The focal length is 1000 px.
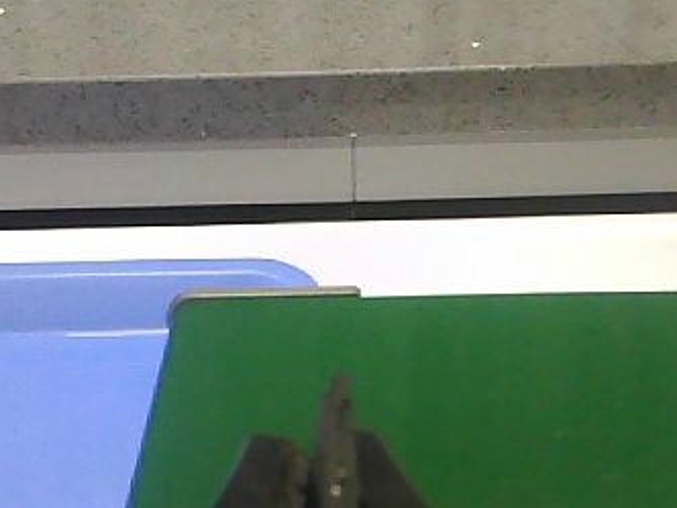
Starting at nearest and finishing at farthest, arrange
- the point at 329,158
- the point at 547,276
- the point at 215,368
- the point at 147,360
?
the point at 215,368 < the point at 147,360 < the point at 547,276 < the point at 329,158

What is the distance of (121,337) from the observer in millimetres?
502

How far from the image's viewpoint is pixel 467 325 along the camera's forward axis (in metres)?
0.398

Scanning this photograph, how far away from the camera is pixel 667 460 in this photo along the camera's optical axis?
1.094 ft

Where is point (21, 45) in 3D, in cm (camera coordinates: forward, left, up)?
(59.3, 18.7, 12.3)

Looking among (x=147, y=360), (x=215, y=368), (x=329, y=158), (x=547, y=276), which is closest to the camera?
(x=215, y=368)

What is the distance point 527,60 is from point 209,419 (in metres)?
0.295

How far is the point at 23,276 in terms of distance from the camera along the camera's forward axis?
495 mm

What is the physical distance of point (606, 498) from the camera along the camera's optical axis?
12.62 inches

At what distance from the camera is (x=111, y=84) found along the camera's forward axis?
55.1cm

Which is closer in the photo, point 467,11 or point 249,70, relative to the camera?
point 249,70

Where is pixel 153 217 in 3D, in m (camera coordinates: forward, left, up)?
(0.603, 0.111, 0.022)

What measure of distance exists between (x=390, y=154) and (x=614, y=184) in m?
0.132

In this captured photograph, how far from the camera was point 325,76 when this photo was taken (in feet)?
1.805

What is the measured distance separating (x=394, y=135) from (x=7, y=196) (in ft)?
0.761

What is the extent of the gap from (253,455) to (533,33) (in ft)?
1.679

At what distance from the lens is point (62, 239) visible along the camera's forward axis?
0.585 metres

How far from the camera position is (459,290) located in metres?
0.529

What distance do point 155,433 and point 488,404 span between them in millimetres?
118

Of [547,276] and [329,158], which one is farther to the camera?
[329,158]

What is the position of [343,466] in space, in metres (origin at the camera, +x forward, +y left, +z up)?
(0.094, 0.000, -0.020)

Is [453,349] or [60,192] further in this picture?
[60,192]

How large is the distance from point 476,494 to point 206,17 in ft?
1.287
